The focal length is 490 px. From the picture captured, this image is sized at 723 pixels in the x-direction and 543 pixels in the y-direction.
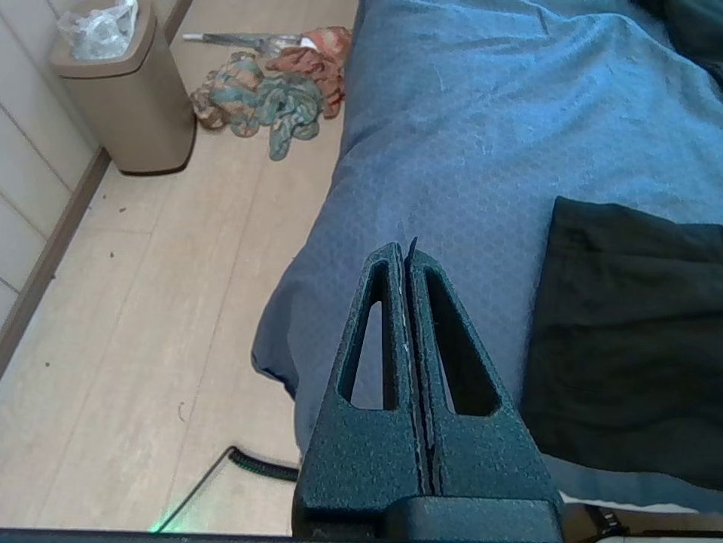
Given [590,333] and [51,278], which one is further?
[51,278]

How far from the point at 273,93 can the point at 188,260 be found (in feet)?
1.675

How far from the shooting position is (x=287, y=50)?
4.349 feet

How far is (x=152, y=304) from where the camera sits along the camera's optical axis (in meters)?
1.003

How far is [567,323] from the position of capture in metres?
0.306

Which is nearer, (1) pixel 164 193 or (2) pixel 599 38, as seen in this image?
(2) pixel 599 38

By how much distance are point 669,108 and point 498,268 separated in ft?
0.589

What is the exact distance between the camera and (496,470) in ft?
0.250

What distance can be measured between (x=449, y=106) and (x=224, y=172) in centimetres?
91.7

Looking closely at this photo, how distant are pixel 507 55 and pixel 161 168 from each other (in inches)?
37.83

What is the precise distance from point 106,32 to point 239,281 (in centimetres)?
52.3

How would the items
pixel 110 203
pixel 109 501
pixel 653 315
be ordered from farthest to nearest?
pixel 110 203
pixel 109 501
pixel 653 315

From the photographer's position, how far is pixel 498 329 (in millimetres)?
324

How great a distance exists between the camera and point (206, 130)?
1255 mm

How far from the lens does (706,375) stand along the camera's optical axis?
0.977ft

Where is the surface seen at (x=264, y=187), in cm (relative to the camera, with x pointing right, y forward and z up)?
(-22.8, 115.1, 19.8)

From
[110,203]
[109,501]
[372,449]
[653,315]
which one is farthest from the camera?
[110,203]

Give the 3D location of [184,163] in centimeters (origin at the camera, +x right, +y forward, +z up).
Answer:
(-42.8, 117.5, 26.0)

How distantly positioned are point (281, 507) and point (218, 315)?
1.262 ft

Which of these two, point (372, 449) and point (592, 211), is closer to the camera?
point (372, 449)

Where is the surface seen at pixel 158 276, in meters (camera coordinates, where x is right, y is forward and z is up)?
(-0.433, 1.035, -0.011)

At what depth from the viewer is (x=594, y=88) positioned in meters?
0.368

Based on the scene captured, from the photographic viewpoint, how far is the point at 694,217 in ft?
1.019
